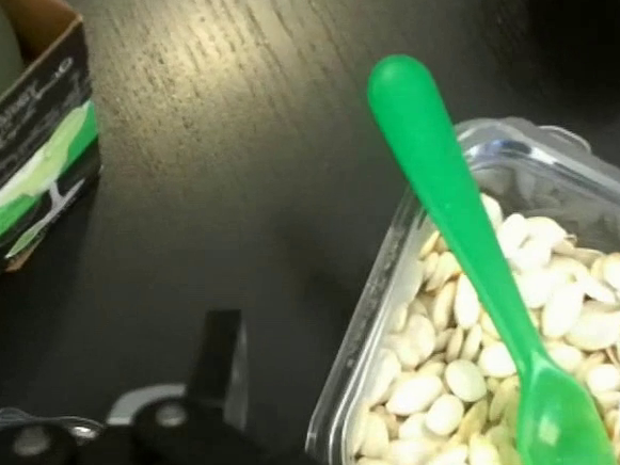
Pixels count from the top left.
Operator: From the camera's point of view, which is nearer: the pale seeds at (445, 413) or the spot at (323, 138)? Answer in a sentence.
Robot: In this photo, of the pale seeds at (445, 413) and the spot at (323, 138), the one closer to the camera is the pale seeds at (445, 413).
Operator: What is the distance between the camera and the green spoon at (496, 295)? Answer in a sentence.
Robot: The estimated depth of the green spoon at (496, 295) from the camera is 24 centimeters.
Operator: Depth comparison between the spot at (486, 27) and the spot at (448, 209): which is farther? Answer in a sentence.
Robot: Of the pair the spot at (486, 27) and the spot at (448, 209), the one farther out is the spot at (486, 27).
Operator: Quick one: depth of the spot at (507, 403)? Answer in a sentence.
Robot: The estimated depth of the spot at (507, 403) from the camera is 26 centimeters.
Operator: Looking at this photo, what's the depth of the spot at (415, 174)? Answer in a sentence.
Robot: Relative to the camera, the spot at (415, 174) sits at a depth of 23 centimeters.
